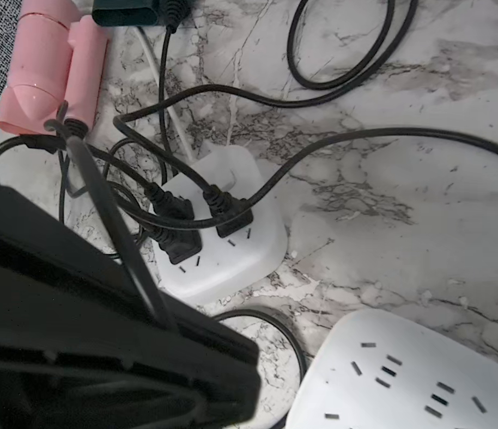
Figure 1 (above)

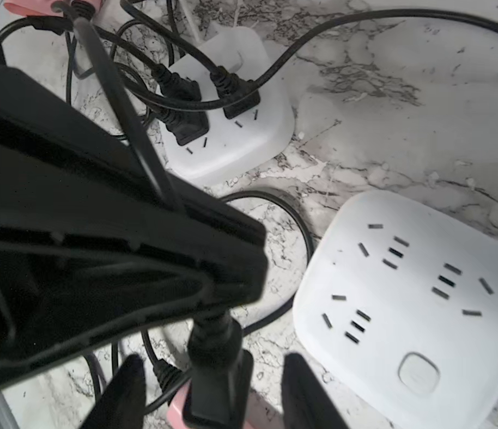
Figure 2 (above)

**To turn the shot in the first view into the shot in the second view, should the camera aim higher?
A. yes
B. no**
B. no

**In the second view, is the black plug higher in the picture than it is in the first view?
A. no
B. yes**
B. yes

